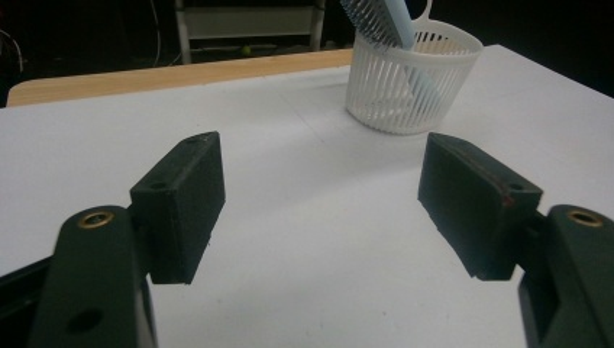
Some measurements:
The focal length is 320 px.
the brush seen at x=384, y=18 camera distance (cm): 26.5
the basket seen at x=410, y=83 depth value (cm): 30.6
viewer distance to the spot at x=464, y=225 (cm): 8.8
the spot at x=41, y=225 depth (cm): 21.3
the spot at x=307, y=186 distance from viewpoint (cm): 27.6
range the basket seen at x=410, y=83 to the brush seen at x=384, y=18 (cm): 7.0
the spot at x=291, y=326 distance to camera (cm): 18.6
